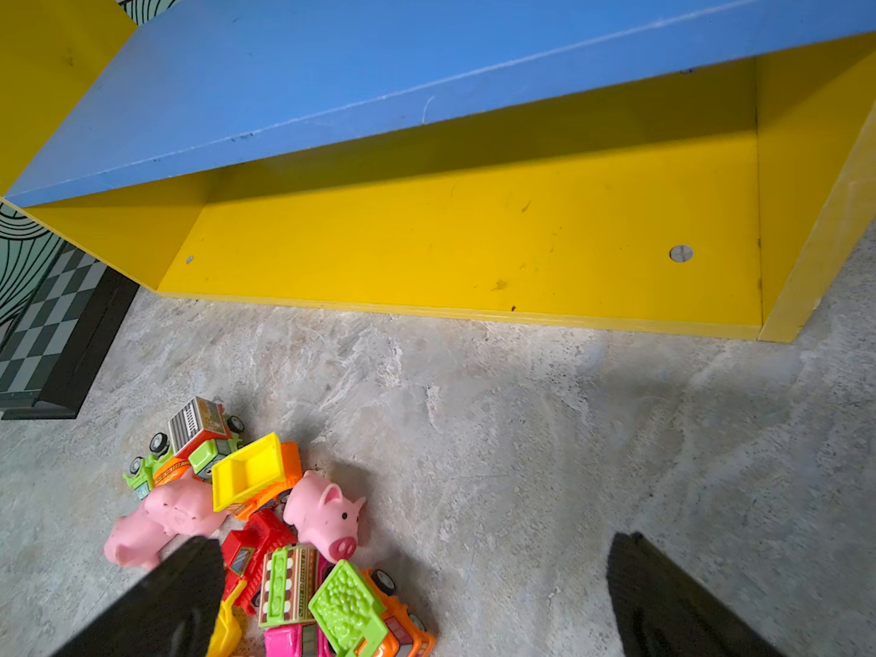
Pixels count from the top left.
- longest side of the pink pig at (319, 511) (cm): 4.0
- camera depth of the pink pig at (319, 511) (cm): 19.9
